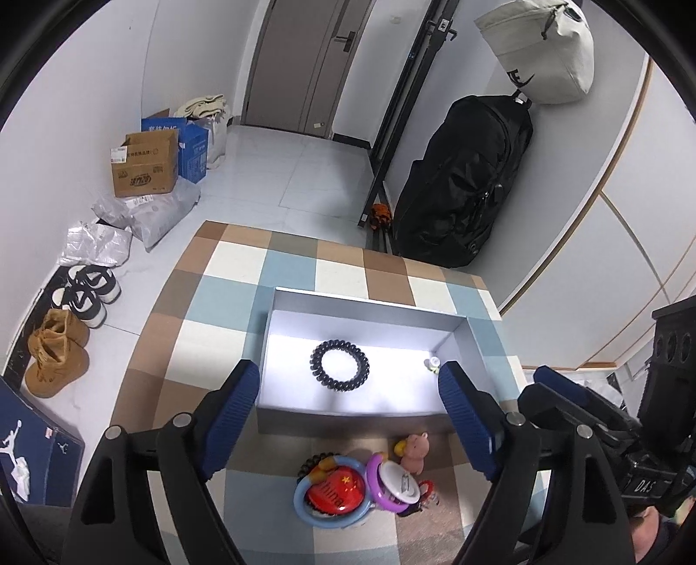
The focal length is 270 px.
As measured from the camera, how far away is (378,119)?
6.706ft

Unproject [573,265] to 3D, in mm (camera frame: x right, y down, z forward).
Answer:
(470, -64, 407)

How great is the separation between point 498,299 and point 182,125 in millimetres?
1307

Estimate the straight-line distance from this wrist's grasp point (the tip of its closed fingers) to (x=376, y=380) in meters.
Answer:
0.123

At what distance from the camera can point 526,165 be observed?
0.425 metres

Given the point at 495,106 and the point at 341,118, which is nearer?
the point at 495,106

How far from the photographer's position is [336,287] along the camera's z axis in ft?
1.033

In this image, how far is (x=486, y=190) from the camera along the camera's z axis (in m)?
0.439

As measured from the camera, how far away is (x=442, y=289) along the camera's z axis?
370mm

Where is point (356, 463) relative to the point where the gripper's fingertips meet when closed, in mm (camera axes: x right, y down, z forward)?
(7, 84, 34)

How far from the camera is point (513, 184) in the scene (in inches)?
18.54

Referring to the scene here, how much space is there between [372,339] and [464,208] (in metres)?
0.380

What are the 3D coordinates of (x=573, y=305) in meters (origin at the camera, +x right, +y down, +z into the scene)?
(0.577, 0.024, 0.504)

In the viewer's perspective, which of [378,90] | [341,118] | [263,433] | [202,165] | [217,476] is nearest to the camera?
[217,476]

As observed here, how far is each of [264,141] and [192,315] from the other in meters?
2.047

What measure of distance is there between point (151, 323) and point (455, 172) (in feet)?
1.773

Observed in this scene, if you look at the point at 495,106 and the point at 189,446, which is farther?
the point at 495,106

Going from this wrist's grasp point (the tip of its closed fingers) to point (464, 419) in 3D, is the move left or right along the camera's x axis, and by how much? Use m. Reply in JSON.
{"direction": "right", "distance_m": 0.041}

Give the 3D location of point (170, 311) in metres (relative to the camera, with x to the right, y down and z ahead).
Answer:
(-0.173, 0.015, 0.222)

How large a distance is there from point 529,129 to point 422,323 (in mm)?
491

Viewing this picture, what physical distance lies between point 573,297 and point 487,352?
0.417 meters

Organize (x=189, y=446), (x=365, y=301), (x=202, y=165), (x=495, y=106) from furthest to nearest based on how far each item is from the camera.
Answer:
(x=202, y=165) > (x=495, y=106) > (x=365, y=301) > (x=189, y=446)

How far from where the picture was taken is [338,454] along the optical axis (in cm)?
18.5

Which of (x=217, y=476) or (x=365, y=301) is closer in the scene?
(x=217, y=476)

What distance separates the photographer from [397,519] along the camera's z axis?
0.154 meters

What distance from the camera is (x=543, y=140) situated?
366 millimetres

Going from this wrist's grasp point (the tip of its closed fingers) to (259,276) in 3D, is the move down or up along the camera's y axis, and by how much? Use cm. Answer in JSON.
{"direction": "up", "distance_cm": 5.8}
